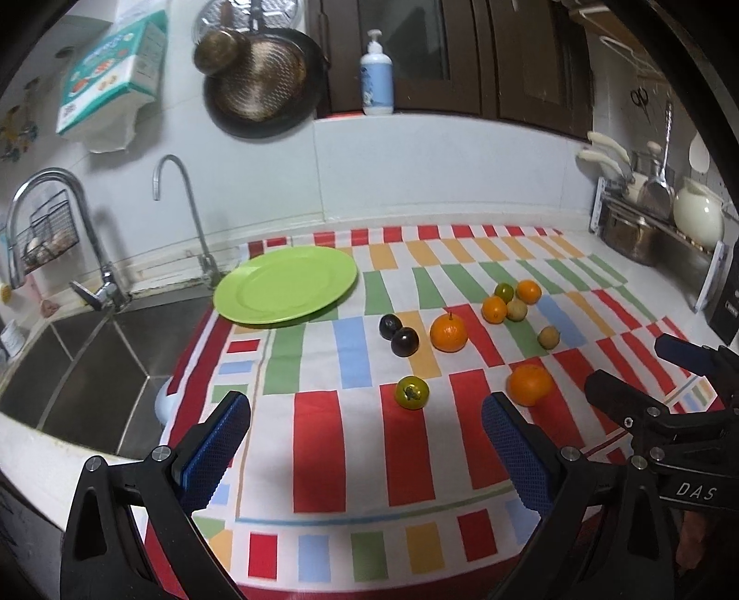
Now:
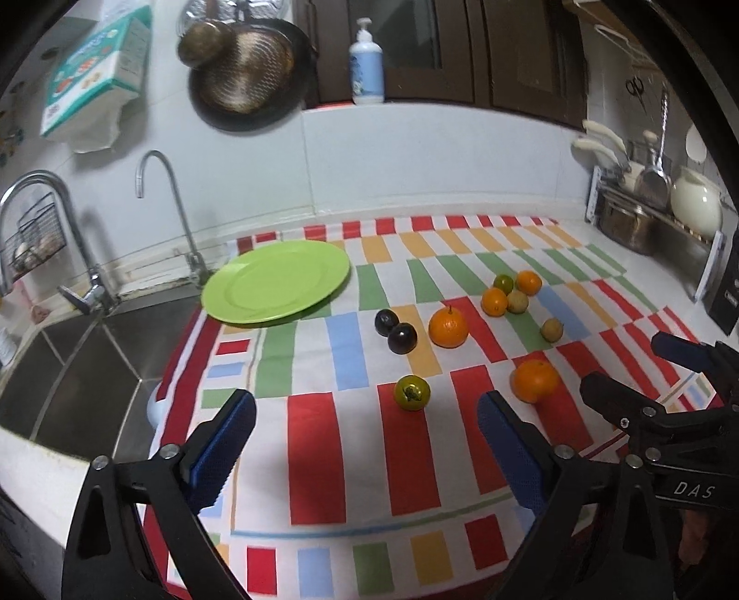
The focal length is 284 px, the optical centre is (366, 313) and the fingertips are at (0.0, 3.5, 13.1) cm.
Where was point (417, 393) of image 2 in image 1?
[416, 392]
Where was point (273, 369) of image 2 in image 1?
[282, 367]
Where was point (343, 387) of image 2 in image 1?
[348, 386]
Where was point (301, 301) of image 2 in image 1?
[310, 304]
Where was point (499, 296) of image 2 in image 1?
[499, 304]
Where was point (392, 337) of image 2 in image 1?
[395, 341]
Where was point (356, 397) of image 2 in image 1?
[359, 396]
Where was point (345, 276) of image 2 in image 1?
[352, 282]
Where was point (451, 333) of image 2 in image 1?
[451, 338]
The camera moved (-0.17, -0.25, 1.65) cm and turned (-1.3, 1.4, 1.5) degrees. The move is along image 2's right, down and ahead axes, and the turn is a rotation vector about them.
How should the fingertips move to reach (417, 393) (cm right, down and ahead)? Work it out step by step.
Same point in image 1: (416, 392)
Lens distortion: small
With the camera's turn undone = (416, 392) rotated by (1.3, -1.4, -1.5) degrees = (411, 384)
Disparity in y = 384 - 393 = -9 px, too small to triangulate
Depth by eye ≈ 21.1 cm
Right of the camera ≈ 3.9 cm
Down from the camera ≈ 6.1 cm
Offset = (right, down, depth) - fingertips = (3.9, 6.1, 21.1) - (0.0, 3.5, 13.1) = (3.9, 2.6, 8.0) cm
Would the fingertips close on that exact spot? no
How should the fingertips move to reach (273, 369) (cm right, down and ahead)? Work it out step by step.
Same point in image 1: (282, 367)
Lens distortion: small
With the camera's turn undone = (282, 367) rotated by (1.3, -1.4, -1.5) degrees = (276, 363)
Disparity in y = 363 - 369 = -6 px, too small to triangulate
Depth by eye ≈ 26.8 cm
Right of the camera ≈ -9.3 cm
Down from the camera ≈ 5.5 cm
Offset = (right, down, depth) - fingertips = (-9.3, 5.5, 26.8) - (0.0, 3.5, 13.1) = (-9.3, 2.0, 13.7) cm
Would the fingertips close on that exact spot? no
